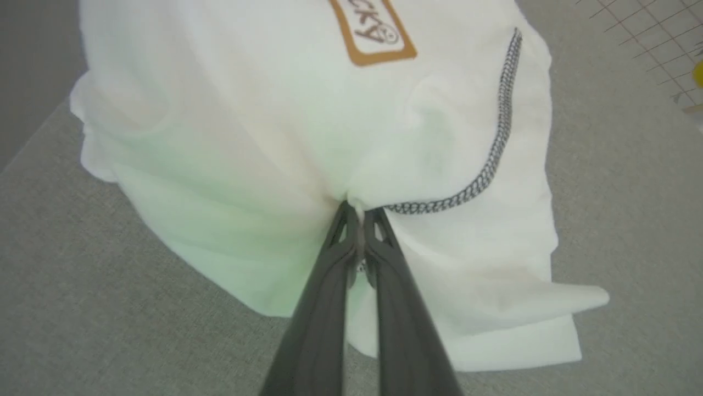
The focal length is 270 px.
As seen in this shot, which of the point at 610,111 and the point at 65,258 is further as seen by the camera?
the point at 610,111

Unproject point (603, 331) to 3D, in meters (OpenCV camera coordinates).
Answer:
(0.162, 0.092, 0.163)

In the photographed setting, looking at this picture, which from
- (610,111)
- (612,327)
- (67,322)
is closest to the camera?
(67,322)

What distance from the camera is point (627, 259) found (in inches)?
6.80

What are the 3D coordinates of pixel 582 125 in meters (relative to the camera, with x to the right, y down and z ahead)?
(0.162, -0.043, 0.181)

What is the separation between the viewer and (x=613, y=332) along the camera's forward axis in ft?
0.538

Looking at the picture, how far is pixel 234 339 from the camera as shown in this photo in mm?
132

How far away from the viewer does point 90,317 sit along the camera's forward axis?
4.92 inches

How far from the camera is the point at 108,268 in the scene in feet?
0.423

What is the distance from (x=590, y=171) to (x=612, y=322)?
0.326 ft

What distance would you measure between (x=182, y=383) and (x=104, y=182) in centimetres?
10.7

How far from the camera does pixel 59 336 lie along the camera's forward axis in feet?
0.405

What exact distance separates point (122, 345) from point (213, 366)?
0.044 meters

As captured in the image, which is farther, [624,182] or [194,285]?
[624,182]

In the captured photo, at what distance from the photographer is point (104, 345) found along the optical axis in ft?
0.405

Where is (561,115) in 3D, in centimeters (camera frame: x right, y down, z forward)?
(14.3, -4.9, 17.9)

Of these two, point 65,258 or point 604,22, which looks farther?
point 604,22

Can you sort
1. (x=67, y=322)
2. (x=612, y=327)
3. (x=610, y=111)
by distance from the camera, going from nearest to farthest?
(x=67, y=322), (x=612, y=327), (x=610, y=111)

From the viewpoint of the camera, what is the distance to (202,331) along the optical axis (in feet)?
0.427

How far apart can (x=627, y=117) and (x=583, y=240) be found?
0.106 metres

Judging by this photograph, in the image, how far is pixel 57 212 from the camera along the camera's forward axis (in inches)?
5.12

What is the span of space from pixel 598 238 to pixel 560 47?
136 millimetres

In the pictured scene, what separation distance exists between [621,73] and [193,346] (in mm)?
338
